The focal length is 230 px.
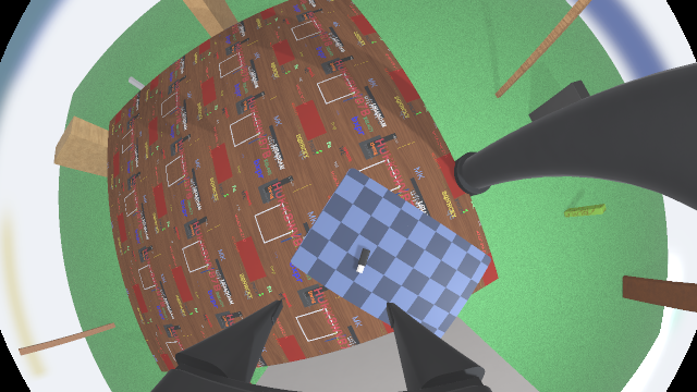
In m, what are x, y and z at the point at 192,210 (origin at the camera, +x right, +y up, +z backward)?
(-0.378, -0.036, -0.474)

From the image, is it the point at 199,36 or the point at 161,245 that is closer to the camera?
the point at 161,245

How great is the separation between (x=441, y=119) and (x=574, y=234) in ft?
4.77

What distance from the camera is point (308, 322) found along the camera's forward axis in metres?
0.43

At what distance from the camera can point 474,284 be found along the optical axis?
41.8 cm

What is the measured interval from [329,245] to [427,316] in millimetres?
253

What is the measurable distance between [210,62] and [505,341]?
2.19 metres

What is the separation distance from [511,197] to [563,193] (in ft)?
1.93

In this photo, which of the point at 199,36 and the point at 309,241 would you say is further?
the point at 199,36

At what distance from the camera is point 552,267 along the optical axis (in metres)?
1.20

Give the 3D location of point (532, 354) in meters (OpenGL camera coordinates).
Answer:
(1.450, -1.252, -1.114)

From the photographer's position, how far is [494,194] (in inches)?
51.02

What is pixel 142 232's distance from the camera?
478 mm

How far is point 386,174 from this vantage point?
45.7cm

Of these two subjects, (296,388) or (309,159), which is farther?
(296,388)

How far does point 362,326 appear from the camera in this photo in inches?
16.63

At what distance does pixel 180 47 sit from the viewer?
1644mm
